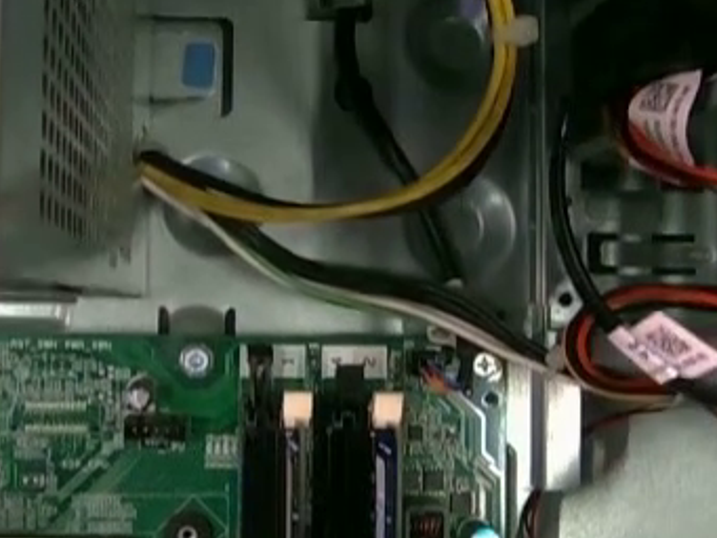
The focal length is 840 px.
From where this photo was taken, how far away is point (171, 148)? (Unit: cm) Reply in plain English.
Point (171, 148) lies at roughly 21.6 cm from the camera.
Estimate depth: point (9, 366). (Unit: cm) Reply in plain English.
In camera coordinates, point (9, 366) has a depth of 19.7 cm.
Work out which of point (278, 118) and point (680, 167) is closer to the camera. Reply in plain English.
Out of point (278, 118) and point (680, 167), closest to the camera is point (680, 167).
